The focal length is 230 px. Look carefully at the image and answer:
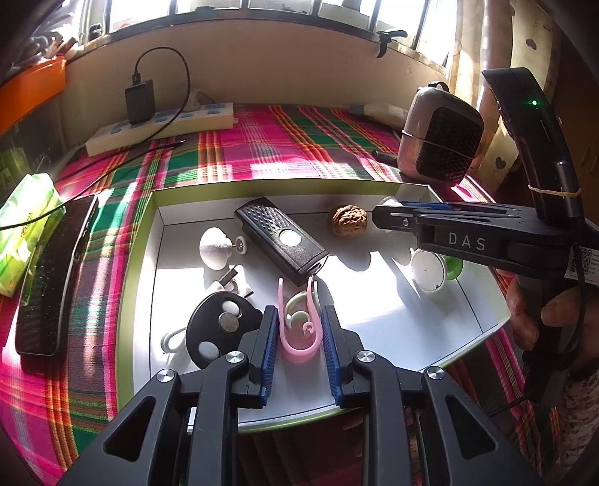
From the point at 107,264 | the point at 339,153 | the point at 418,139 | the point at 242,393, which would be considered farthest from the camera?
the point at 339,153

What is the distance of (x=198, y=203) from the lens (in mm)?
154

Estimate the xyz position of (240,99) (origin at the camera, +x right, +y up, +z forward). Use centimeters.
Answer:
(-11.9, 31.4, 38.1)

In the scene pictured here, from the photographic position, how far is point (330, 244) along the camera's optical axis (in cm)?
17.3

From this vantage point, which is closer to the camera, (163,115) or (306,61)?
(163,115)

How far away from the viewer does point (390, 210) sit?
0.526 ft

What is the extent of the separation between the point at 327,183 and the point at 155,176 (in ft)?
0.594

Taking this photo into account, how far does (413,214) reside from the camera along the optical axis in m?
0.131

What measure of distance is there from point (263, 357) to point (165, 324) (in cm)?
7.4

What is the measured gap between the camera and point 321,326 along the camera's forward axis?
0.369 feet

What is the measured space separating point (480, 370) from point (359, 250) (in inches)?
5.64

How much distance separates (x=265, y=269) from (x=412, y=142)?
234mm

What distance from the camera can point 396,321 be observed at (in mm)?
140

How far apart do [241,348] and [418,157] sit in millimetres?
280

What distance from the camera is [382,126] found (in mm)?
414

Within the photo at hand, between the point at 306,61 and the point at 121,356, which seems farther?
the point at 306,61

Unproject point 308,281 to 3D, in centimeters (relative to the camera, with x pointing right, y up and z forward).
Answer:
(0.5, -1.6, 13.2)

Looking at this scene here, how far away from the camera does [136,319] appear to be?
95 millimetres

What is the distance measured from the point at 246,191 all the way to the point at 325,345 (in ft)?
0.381

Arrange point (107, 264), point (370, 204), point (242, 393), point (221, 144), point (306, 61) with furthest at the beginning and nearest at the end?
point (306, 61) > point (221, 144) > point (370, 204) > point (107, 264) > point (242, 393)

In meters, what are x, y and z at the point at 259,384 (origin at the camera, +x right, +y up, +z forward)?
(-0.014, -0.044, 0.068)

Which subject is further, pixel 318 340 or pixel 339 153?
pixel 339 153

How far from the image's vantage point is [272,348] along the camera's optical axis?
92 millimetres
